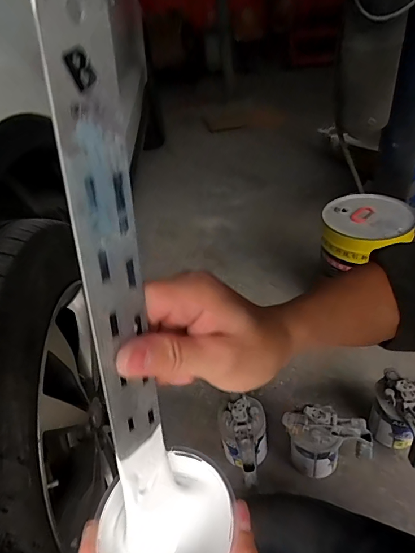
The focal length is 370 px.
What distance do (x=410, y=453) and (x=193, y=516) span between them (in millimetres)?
787

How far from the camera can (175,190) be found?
1821mm

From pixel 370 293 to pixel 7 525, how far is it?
40.9 cm

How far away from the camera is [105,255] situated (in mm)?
168

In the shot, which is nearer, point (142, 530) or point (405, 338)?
point (142, 530)

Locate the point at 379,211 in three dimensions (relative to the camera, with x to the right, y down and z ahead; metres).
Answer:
(0.508, -0.193, 1.089)

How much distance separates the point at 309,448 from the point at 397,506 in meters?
0.227

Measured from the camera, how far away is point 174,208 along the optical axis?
1843 mm

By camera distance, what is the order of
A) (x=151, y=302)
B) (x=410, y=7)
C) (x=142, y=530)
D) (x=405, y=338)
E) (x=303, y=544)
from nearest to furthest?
(x=151, y=302) < (x=142, y=530) < (x=405, y=338) < (x=303, y=544) < (x=410, y=7)

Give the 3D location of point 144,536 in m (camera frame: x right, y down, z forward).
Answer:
(-0.038, 0.157, 0.226)

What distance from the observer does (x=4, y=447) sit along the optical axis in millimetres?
377

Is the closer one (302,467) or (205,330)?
(205,330)

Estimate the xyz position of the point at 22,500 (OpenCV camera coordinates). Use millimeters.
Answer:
(-190, 230, 387)

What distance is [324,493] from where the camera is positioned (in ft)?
2.727

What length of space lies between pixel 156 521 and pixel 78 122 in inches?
9.01

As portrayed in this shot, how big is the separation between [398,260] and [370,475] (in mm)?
708

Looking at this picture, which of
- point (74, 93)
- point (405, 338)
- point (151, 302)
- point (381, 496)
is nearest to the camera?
point (74, 93)

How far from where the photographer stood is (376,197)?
1152mm

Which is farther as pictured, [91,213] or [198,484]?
[198,484]

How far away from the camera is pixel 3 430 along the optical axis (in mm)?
382

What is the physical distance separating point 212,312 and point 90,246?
7.4 cm

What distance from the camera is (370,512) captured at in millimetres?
793

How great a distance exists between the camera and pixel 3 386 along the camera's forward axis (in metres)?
0.397
